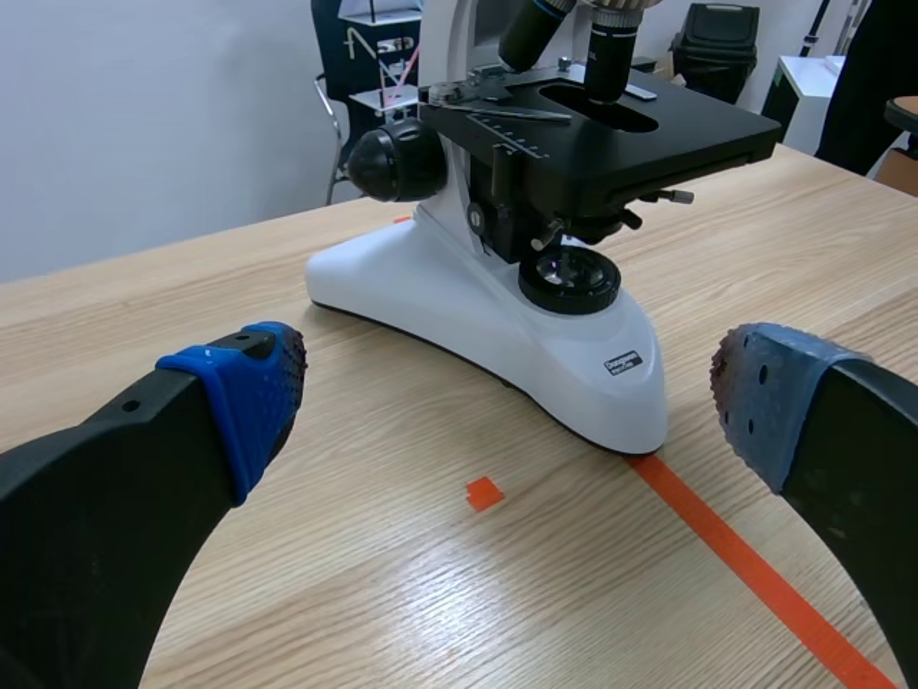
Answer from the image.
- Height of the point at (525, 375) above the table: 33 millimeters
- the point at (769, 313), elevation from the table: 0 millimeters
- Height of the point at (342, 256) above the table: 54 millimeters
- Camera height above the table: 281 millimeters
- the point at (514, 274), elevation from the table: 76 millimeters
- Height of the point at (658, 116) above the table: 187 millimeters
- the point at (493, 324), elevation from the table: 56 millimeters
